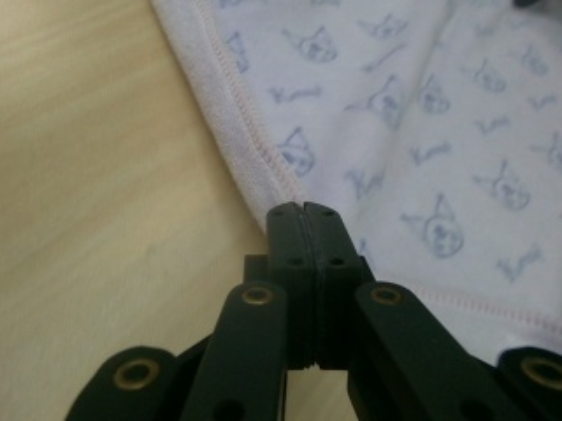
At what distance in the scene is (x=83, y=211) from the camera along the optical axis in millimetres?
124

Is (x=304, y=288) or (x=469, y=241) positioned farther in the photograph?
(x=469, y=241)

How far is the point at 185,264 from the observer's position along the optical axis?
126 millimetres

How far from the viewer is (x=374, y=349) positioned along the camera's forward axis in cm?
6.3

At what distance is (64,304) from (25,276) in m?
0.01

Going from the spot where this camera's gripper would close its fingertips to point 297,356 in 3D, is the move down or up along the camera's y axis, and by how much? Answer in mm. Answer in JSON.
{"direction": "down", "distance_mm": 23}

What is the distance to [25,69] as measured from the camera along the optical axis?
14.2 centimetres

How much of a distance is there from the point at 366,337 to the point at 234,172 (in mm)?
84

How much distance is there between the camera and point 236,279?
129 mm

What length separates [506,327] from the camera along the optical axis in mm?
152

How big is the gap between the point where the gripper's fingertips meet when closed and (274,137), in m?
0.05

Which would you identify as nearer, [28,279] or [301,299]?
[301,299]

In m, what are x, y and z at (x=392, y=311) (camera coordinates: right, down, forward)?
(0.020, 0.018, 0.068)

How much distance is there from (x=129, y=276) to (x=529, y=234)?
17.9 cm

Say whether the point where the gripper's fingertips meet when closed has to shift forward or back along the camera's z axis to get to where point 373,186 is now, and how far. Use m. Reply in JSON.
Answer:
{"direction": "forward", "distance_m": 0.048}

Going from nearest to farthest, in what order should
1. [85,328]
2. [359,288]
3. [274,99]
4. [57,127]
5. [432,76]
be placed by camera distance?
[359,288]
[85,328]
[57,127]
[274,99]
[432,76]

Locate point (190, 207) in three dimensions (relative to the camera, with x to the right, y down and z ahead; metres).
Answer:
(-0.033, -0.001, 0.136)

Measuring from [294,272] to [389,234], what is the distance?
0.297 ft

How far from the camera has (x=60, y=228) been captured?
0.390 feet

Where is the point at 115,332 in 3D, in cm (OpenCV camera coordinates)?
(-4.9, 3.6, 11.0)

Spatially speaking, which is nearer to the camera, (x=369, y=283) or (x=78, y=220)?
(x=369, y=283)

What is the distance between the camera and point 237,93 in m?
0.14

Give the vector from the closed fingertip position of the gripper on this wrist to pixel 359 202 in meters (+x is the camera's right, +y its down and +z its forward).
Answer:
(0.026, -0.011, 0.036)

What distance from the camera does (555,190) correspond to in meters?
0.20

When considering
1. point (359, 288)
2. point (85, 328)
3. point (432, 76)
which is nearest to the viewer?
point (359, 288)

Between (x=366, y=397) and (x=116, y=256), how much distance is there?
87mm

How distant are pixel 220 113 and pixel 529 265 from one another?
15.3 cm
